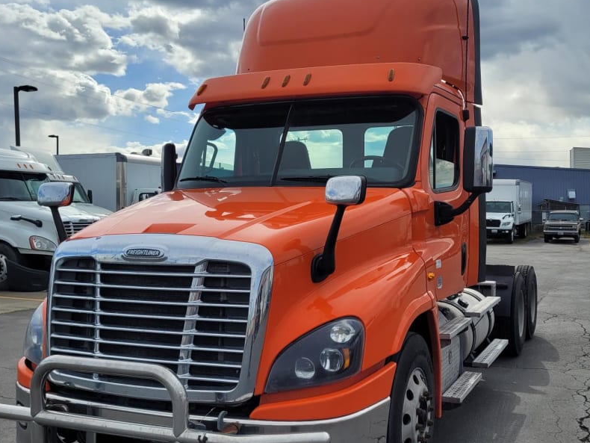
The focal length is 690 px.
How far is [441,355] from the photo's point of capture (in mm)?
4377

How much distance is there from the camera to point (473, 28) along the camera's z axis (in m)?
6.43

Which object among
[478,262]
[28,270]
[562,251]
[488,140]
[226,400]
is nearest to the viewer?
[226,400]

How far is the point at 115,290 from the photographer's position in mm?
3609

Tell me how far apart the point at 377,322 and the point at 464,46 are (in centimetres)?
353

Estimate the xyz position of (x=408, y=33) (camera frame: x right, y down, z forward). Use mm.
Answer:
(935, -1539, 5631)

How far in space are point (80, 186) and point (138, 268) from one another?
15.0 m

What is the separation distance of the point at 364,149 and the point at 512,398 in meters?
2.86

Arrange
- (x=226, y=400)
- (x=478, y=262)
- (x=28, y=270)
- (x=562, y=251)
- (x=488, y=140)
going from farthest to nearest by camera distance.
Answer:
1. (x=562, y=251)
2. (x=28, y=270)
3. (x=478, y=262)
4. (x=488, y=140)
5. (x=226, y=400)

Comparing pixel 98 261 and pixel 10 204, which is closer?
pixel 98 261

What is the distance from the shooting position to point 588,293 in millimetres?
13165

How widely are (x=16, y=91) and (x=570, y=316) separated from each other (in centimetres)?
3074

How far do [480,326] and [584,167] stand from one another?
54.4 m

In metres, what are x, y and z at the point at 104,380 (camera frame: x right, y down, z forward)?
(-0.96, 0.80, 3.58)

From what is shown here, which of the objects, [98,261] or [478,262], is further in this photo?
[478,262]

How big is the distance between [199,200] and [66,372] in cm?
127

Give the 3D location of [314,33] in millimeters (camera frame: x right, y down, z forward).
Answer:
(170, -1598, 5881)

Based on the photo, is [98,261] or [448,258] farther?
[448,258]

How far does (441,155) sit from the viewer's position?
499 cm

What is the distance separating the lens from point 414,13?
5.69 meters

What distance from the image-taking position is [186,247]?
135 inches

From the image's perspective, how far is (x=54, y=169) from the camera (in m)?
18.0

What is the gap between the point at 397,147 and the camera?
184 inches
